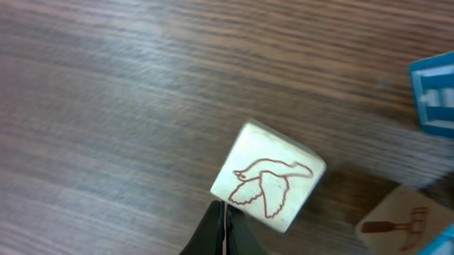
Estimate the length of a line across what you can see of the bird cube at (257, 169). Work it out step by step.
Physical size ≈ 3.0 cm
Opposite edges: (229, 154), (307, 197)
Size in pixels = sqrt((307 - 229)^2 + (197 - 154)^2) = 89 px
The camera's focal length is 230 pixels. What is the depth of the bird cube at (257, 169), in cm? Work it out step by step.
Depth = focal length * physical size / size in pixels = 230 * 3.0 / 89 = 7.8 cm
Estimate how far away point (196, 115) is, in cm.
11.2
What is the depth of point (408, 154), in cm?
9.9
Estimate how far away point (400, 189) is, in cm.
9.9
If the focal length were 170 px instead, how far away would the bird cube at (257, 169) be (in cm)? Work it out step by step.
Depth = focal length * physical size / size in pixels = 170 * 3.0 / 89 = 5.7 cm
